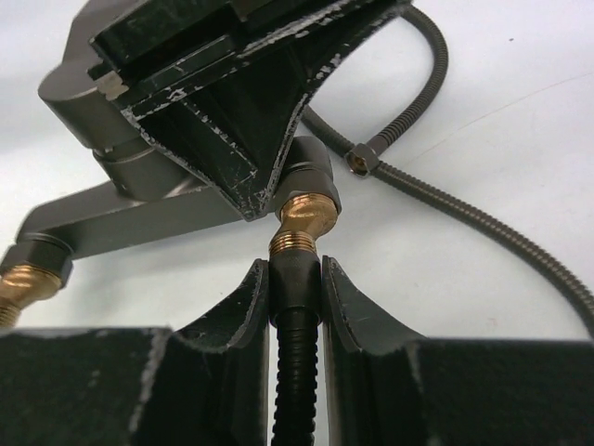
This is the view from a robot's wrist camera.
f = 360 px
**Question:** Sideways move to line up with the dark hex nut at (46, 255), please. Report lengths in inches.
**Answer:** Left 5.0 inches

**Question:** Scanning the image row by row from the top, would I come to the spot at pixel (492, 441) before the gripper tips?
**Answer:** No

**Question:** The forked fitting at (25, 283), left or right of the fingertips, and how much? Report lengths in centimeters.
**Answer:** Left 13.0 centimeters

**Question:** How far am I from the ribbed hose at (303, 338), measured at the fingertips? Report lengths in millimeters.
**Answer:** About 78 millimeters

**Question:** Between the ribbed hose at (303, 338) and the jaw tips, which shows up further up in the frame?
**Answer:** The jaw tips

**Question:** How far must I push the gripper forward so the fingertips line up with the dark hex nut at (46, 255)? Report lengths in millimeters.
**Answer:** About 21 millimeters

